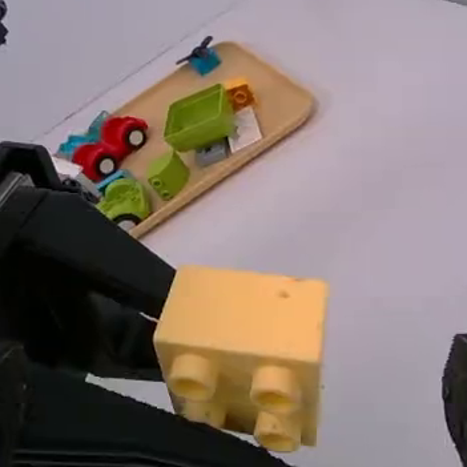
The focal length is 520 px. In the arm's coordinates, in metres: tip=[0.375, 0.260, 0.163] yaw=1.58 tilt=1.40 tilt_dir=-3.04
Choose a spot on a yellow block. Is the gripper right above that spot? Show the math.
Yellow block: at (241, 321)
Going straight down, the gripper lands at: (245, 373)
Error right in the image ~ 0.000 m
Error up in the image ~ 0.010 m
Image right, in the arm's axes = (cos(yaw), sin(yaw)) = (cos(1.58), sin(1.58)) = (-0.009, 1.000)
Image up, in the arm's axes = (-sin(yaw), cos(yaw)) = (-1.000, -0.009)
Move = error right * image right + error up * image up = 0.000 * (-0.009, 1.000) + 0.010 * (-1.000, -0.009) = (-0.010, 0.000) m
Target = tip + move = (0.375, 0.260) + (-0.010, 0.000) = (0.365, 0.260) m
Distance to move = sqrt((-0.010)**2 + 0.000**2) = 0.010 m
Lined up (within 0.02 m)? 0.010 < 0.02, so yes
